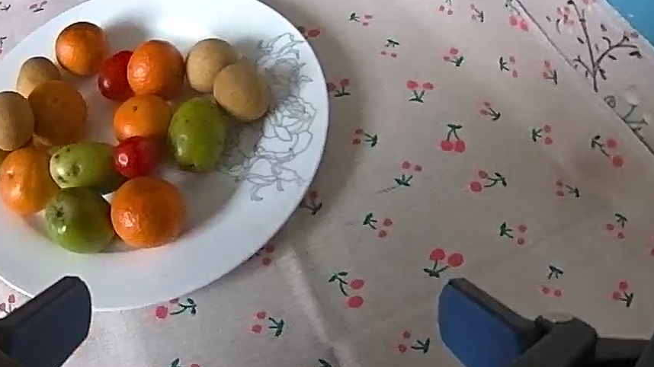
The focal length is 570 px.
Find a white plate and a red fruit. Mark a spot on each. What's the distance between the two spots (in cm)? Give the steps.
White plate: at (239, 204), depth ≈ 25.3 cm
Red fruit: at (112, 74), depth ≈ 29.3 cm
Gap across the image ≈ 9.5 cm
Depth gap = 29.3 - 25.3 = 4.0 cm
Straight-line distance = sqrt(gap across the image^2 + depth gap^2) = sqrt(9.5^2 + 4.0^2) = 10.3 cm
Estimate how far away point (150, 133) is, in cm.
26.6
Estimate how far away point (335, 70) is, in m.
0.304
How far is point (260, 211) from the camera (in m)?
0.248
